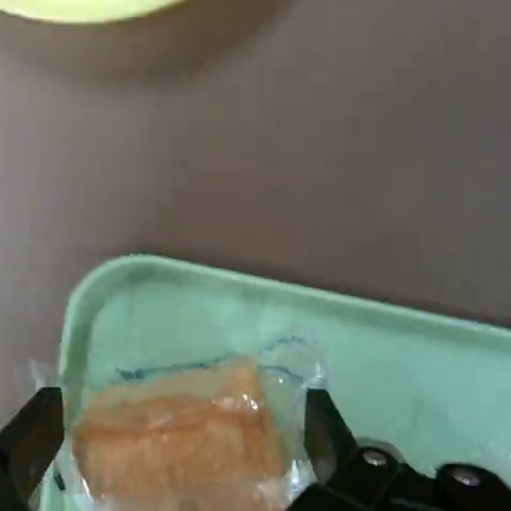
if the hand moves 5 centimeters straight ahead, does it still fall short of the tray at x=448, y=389 nope
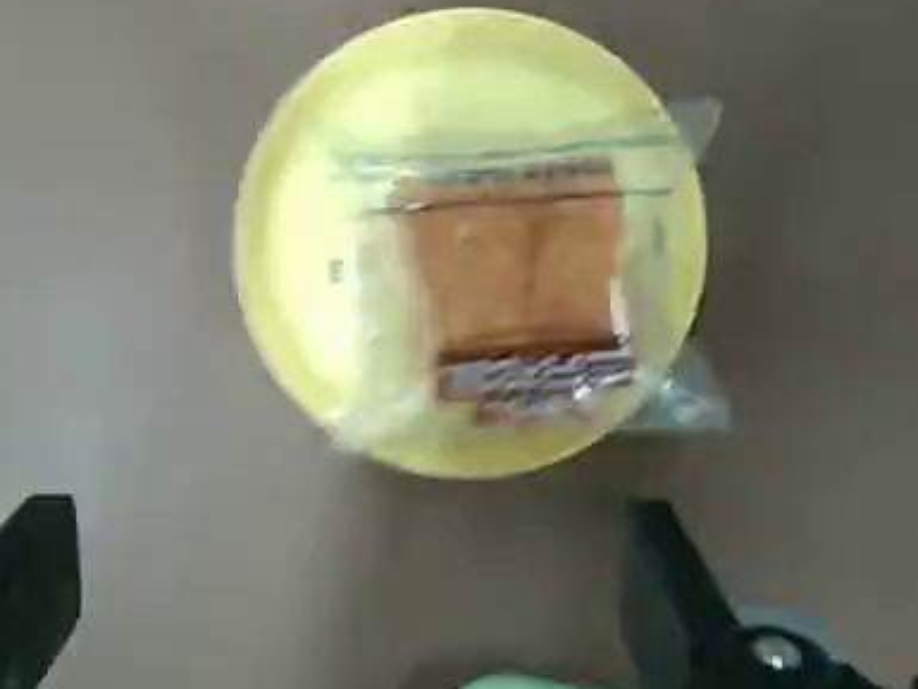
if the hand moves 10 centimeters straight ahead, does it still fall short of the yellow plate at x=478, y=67 yep
